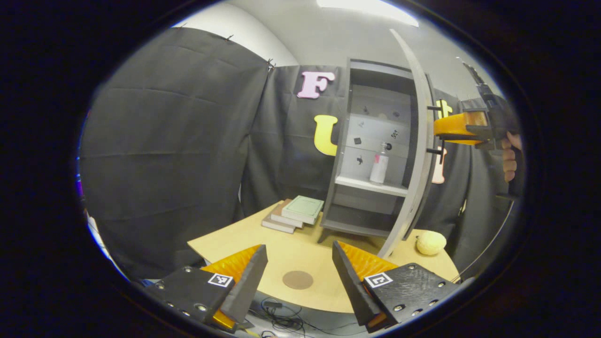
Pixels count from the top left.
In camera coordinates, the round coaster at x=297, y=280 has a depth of 15.4 in.
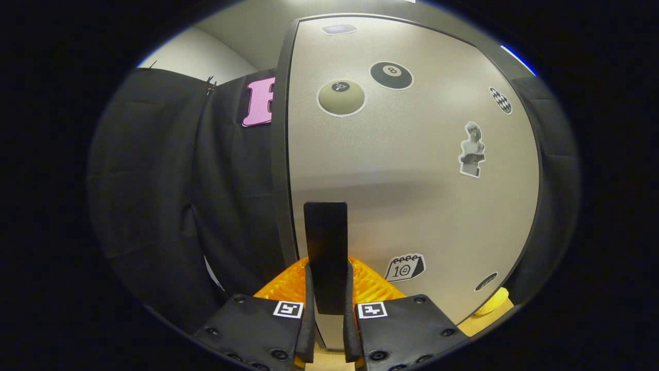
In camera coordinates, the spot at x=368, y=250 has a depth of 5.7 in.
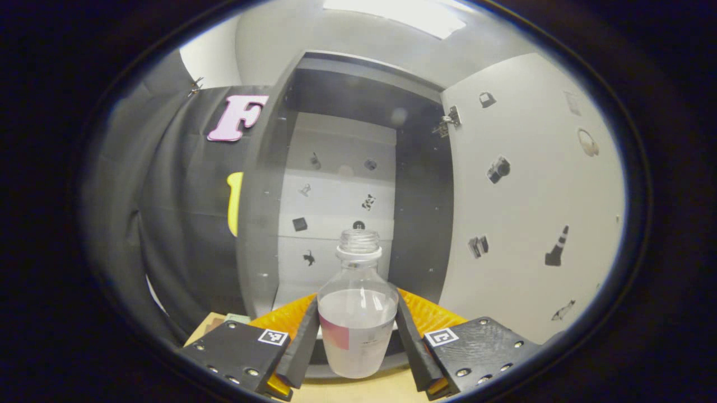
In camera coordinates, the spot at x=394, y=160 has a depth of 24.6 in.
